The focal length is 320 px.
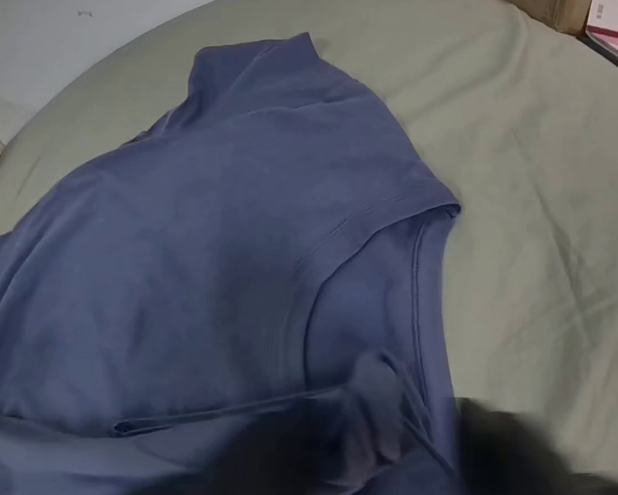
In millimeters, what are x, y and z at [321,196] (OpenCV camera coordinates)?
(8, -33, 204)

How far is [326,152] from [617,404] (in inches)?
9.56

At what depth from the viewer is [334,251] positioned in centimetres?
17.8

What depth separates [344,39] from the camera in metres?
0.325

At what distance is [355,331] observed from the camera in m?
0.153

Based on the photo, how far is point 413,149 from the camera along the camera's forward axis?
0.205 m

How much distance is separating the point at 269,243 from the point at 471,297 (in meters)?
0.122

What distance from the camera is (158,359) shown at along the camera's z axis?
0.585 ft

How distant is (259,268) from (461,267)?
11.6 centimetres

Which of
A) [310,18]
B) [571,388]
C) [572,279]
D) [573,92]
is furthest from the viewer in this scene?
[310,18]

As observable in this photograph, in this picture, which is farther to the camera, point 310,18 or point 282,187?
point 310,18

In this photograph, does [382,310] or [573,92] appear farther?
[573,92]

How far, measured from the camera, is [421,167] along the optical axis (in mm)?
193

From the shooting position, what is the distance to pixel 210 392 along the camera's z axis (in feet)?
0.522

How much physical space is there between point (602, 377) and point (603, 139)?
0.200m

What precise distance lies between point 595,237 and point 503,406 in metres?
0.122

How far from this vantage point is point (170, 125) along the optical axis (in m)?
0.315

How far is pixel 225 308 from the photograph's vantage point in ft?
0.598

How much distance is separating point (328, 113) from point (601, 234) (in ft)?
0.729

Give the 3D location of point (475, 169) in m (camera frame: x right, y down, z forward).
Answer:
(0.107, -0.054, 0.186)

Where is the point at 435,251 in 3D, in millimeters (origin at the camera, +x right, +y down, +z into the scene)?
(68, 1, 163)

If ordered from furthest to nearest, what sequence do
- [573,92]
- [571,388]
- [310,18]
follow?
[310,18] > [573,92] > [571,388]

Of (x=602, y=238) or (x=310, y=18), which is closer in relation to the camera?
(x=602, y=238)
